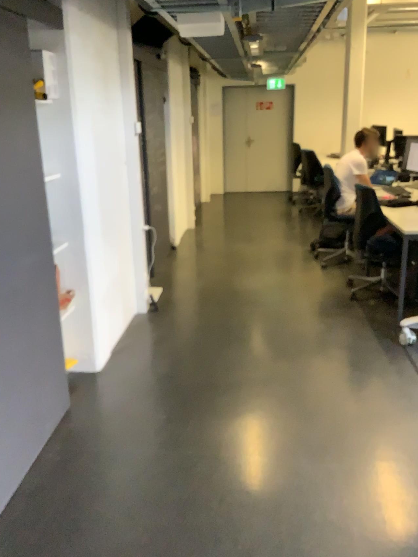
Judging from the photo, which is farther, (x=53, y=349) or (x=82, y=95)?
(x=82, y=95)

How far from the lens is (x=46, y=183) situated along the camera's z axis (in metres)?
2.86

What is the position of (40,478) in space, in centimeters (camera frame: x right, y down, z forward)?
(-75, 90, 238)

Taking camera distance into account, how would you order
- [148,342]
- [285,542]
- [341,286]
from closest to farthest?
[285,542], [148,342], [341,286]

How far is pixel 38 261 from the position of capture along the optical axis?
254cm

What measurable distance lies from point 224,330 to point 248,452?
150 centimetres

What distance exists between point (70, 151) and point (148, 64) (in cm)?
231

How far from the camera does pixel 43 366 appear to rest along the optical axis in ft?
8.69

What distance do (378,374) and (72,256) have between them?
200 centimetres

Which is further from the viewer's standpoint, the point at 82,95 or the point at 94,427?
the point at 82,95

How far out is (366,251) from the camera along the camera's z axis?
4.44 metres

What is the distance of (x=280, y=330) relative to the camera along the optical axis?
3923mm

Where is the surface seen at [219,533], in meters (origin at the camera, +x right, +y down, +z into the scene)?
(0.04, 0.98, 2.07)

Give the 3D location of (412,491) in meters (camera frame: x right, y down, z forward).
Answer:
(0.87, 0.91, 2.27)

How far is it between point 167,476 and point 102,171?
198cm

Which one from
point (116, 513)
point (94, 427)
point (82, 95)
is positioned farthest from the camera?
point (82, 95)

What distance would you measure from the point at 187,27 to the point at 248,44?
1.24m

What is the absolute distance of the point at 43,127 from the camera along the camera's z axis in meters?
2.76

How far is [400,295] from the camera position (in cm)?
387

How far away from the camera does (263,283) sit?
4.92 meters

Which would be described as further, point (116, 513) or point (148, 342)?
point (148, 342)

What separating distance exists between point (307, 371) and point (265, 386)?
323 mm

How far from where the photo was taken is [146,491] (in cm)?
230
